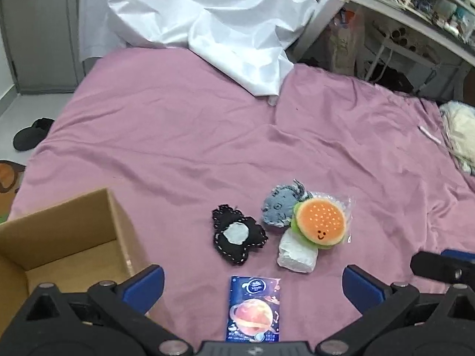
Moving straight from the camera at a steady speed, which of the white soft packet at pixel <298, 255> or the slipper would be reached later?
the slipper
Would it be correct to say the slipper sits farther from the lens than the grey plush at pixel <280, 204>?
yes
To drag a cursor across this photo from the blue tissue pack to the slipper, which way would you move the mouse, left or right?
left
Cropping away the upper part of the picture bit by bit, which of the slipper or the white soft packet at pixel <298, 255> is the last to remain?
the white soft packet
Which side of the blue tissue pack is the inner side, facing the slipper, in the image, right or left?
left
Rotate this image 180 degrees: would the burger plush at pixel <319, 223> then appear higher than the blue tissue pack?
no
